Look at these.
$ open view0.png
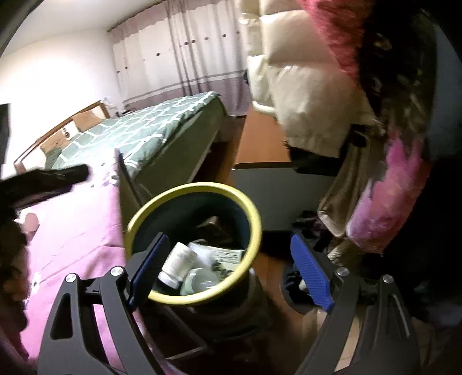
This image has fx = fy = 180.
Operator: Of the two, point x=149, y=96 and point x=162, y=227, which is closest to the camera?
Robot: Point x=162, y=227
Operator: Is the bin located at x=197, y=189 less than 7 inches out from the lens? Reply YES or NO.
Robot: NO
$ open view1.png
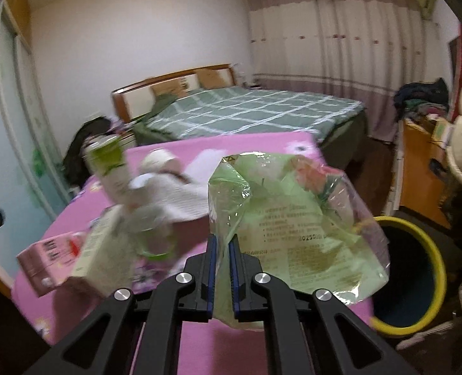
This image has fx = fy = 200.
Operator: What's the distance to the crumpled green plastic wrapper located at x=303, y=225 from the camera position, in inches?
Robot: About 5.9 inches
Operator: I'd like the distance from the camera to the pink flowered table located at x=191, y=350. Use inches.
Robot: About 5.6 inches
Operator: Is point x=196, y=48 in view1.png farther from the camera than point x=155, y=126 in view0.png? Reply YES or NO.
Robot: YES
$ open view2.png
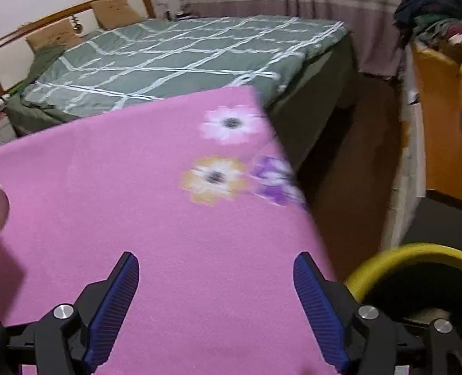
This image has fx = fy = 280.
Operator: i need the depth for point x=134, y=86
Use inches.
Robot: About 39.6 inches
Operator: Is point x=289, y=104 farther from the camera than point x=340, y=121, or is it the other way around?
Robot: Point x=340, y=121
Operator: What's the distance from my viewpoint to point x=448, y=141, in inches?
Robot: About 22.1 inches
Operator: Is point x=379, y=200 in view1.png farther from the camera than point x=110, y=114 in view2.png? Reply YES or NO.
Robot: YES
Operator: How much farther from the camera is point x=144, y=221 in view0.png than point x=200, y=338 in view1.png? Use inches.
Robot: 6.2 inches
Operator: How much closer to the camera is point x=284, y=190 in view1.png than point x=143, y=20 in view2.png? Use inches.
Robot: 83.6 inches
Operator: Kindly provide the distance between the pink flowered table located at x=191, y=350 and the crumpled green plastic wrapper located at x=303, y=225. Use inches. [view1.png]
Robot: About 6.4 inches
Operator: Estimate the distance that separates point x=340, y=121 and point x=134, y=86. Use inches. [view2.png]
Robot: About 55.2 inches
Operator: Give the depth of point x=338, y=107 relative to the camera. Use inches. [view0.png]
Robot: About 6.5 inches
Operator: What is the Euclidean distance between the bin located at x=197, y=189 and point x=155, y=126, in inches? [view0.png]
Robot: About 41.9 inches
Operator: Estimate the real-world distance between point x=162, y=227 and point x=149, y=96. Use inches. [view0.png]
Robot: About 128.8 inches
